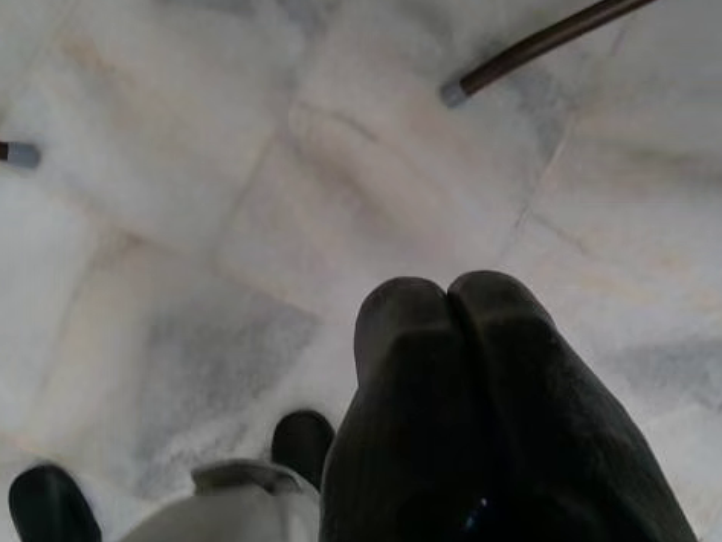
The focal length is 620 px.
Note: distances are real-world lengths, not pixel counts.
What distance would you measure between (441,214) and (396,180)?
60 millimetres

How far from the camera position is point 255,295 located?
658 mm

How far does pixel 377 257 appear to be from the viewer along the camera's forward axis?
649 mm

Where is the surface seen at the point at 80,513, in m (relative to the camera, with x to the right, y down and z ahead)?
(-0.287, 0.249, 0.635)

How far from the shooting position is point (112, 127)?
0.67m

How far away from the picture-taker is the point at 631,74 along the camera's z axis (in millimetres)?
652

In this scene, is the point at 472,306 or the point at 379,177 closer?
the point at 472,306

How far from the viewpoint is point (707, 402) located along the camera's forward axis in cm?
63.9

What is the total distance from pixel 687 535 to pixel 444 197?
23.69 inches

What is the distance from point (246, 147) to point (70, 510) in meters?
0.41

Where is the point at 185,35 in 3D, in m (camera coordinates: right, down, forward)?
(-0.187, -0.250, 0.675)

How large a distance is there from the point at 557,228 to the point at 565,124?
0.363ft

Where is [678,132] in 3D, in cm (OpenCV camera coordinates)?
(33.7, -14.7, 64.6)

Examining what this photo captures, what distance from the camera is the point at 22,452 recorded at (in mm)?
650

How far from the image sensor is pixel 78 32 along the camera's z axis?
0.68 m

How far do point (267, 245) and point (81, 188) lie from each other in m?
0.21

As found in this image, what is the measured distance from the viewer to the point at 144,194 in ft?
2.18

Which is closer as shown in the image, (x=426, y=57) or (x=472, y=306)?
(x=472, y=306)

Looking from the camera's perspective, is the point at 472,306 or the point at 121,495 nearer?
the point at 472,306

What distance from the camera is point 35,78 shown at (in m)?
0.68

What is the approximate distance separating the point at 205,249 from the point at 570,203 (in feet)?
1.27
